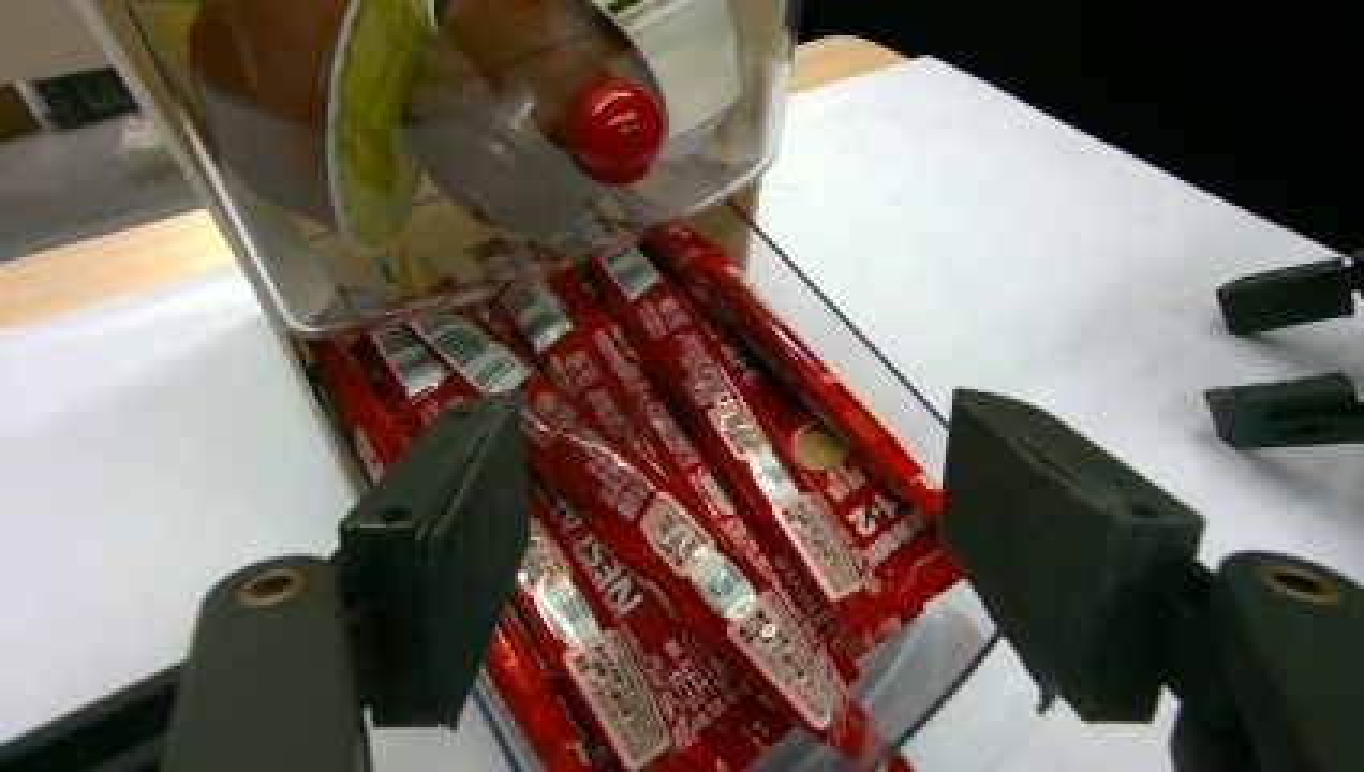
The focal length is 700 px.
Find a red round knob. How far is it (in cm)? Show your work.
Position in the image: (612, 123)
Edge pixels: (590, 176), (636, 84)
Span in the image = sqrt((636 - 590)^2 + (176 - 84)^2) = 103 px
Physical span ≈ 1.7 cm
Distance from the camera = focal length * physical span / span in the image = 700 * 1.7 / 103 = 11.6 cm
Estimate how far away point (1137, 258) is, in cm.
33.7
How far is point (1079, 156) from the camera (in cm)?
40.4
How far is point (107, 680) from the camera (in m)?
0.185
